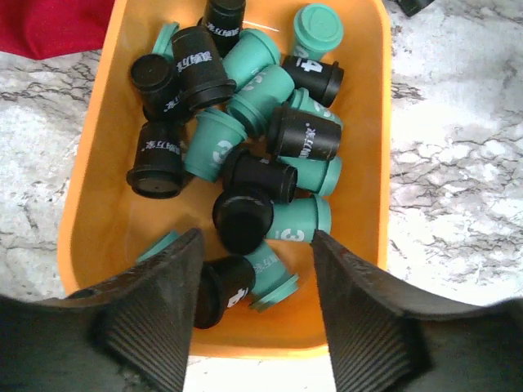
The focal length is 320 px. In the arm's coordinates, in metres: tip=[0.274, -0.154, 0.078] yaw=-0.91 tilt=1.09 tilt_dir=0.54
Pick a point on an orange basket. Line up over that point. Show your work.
Orange basket: pixel (109, 224)
Going straight down, the gripper lands at: (236, 240)
Error right in the image ~ -0.071 m
Error up in the image ~ 0.010 m
Image right, in the arm's axes = (cos(yaw), sin(yaw)) = (cos(-0.91), sin(-0.91)) = (0.614, -0.790)
Image up, in the arm's axes = (-sin(yaw), cos(yaw)) = (0.790, 0.614)
Move = error right * image right + error up * image up = -0.071 * (0.614, -0.790) + 0.010 * (0.790, 0.614) = (-0.036, 0.062) m
Target = tip + move = (0.274, -0.154) + (-0.036, 0.062) = (0.238, -0.092) m
Distance to move = sqrt((-0.036)**2 + 0.062**2) = 0.072 m
Already lined up (within 0.02 m)? 0.072 >= 0.02, so no
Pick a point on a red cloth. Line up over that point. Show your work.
Red cloth: pixel (38, 28)
Going straight down, the gripper lands at: (236, 240)
Error right in the image ~ -0.132 m
Error up in the image ~ 0.140 m
Image right, in the arm's axes = (cos(yaw), sin(yaw)) = (cos(-0.91), sin(-0.91)) = (0.614, -0.790)
Image up, in the arm's axes = (-sin(yaw), cos(yaw)) = (0.790, 0.614)
Move = error right * image right + error up * image up = -0.132 * (0.614, -0.790) + 0.140 * (0.790, 0.614) = (0.030, 0.190) m
Target = tip + move = (0.274, -0.154) + (0.030, 0.190) = (0.304, 0.036) m
Distance to move = sqrt(0.030**2 + 0.190**2) = 0.192 m
Already lined up (within 0.02 m)? 0.192 >= 0.02, so no
